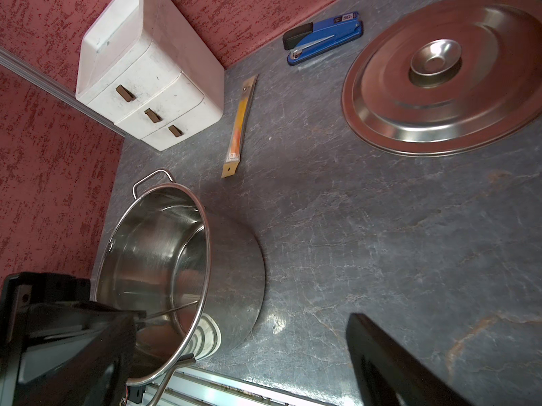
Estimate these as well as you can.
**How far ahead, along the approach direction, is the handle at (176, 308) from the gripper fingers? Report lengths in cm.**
The forward offset of the handle at (176, 308) from the gripper's fingertips along the gripper's pointing direction is 26.8 cm.

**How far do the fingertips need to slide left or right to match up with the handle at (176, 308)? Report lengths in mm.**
Seen from the wrist camera, the handle at (176, 308) is offset from the fingertips by 130 mm to the left.

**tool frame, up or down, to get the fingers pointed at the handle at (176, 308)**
To aim directly at the handle at (176, 308), the end effector must shift, in its own frame, down.

